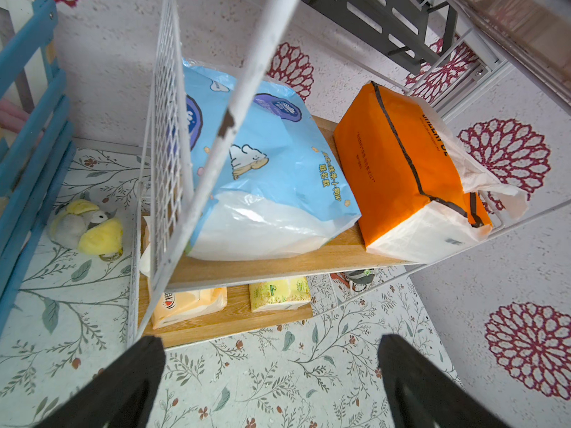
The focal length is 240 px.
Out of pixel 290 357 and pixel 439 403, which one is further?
pixel 290 357

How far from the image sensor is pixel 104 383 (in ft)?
0.206

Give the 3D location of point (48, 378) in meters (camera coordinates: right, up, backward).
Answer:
(-0.253, -0.165, -0.247)

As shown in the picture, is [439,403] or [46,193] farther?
[46,193]

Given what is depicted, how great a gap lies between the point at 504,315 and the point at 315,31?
0.704m

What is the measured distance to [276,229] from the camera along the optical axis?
0.418 ft

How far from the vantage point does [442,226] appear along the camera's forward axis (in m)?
0.190

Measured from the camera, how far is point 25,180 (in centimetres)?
24.1

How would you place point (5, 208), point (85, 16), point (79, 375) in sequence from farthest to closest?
point (85, 16)
point (79, 375)
point (5, 208)

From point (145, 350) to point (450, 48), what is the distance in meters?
0.480

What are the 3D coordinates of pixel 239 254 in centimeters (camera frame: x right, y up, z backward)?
(-2.7, -2.2, -13.8)

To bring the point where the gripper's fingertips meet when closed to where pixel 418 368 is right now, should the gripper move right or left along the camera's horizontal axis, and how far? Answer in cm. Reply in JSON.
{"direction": "right", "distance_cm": 4.5}

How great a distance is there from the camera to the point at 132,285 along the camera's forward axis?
0.323 metres

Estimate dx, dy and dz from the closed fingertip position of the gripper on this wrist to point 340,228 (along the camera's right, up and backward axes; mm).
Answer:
(38, 41, -57)

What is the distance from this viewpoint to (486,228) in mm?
207

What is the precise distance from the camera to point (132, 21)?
0.311 meters

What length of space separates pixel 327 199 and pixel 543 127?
661 millimetres

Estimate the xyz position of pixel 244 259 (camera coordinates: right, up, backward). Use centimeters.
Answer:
(-2.6, -2.7, -14.9)

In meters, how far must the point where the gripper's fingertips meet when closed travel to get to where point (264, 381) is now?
0.327

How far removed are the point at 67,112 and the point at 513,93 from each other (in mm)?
863

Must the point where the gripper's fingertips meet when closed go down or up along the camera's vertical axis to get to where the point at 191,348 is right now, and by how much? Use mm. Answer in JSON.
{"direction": "down", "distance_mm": 127}

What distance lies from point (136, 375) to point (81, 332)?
0.989 feet

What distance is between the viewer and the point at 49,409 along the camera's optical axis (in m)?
0.238

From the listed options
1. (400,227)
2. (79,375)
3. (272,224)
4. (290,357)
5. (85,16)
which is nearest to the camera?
(272,224)

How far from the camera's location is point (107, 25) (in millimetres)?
306

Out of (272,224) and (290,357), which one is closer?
(272,224)

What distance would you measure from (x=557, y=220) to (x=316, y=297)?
20.41 inches
